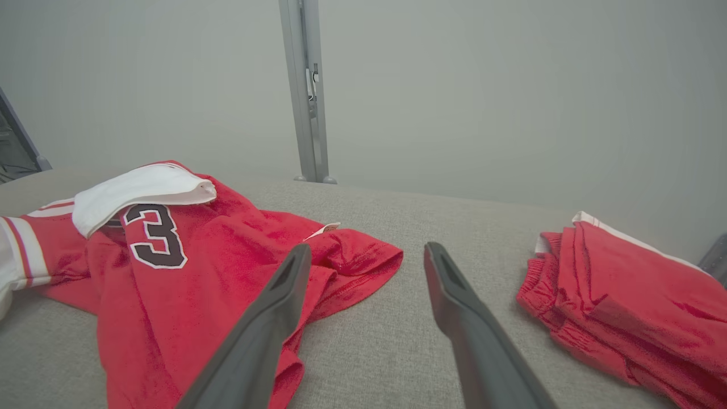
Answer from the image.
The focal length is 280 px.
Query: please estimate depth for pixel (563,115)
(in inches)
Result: 21.0 inches.
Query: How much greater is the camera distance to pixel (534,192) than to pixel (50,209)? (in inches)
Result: 14.2 inches.
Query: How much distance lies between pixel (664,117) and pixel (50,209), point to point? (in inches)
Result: 36.1 inches.
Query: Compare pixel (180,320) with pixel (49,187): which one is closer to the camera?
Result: Pixel (180,320).
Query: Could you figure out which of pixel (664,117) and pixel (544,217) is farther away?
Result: Pixel (664,117).
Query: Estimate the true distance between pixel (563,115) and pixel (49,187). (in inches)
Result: 35.0 inches.
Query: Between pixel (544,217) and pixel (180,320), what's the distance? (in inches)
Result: 15.0 inches.
